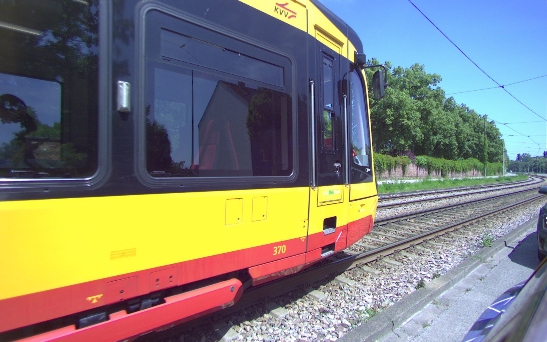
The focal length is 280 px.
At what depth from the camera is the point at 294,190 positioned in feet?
9.34

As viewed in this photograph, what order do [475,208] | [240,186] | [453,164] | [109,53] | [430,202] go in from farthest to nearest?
[453,164] → [430,202] → [475,208] → [240,186] → [109,53]

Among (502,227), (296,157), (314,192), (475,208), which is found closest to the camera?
(296,157)

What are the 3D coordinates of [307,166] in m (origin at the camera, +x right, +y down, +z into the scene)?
(0.37, -0.01, 2.77)

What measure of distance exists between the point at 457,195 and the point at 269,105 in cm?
1745

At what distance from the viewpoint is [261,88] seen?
261cm

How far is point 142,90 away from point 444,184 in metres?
23.6

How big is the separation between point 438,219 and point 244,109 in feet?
26.6

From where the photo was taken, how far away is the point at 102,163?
176cm

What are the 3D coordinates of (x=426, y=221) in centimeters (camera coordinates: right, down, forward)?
(469, 156, 844)

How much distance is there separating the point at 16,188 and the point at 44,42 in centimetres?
80

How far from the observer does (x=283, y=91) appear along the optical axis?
286 cm

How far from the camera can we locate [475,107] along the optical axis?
6969cm

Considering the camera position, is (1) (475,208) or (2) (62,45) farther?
(1) (475,208)

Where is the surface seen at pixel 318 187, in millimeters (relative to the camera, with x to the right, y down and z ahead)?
(539, 218, 3159)

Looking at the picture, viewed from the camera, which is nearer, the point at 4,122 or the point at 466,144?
the point at 4,122

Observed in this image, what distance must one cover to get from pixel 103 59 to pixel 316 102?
2.05m

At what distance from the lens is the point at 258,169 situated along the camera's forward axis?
8.60 ft

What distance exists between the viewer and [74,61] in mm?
1702

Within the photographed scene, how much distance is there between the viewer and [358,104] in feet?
13.8

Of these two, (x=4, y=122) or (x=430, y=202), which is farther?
(x=430, y=202)

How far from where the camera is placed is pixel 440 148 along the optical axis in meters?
52.7

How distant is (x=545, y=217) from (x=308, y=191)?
418 cm
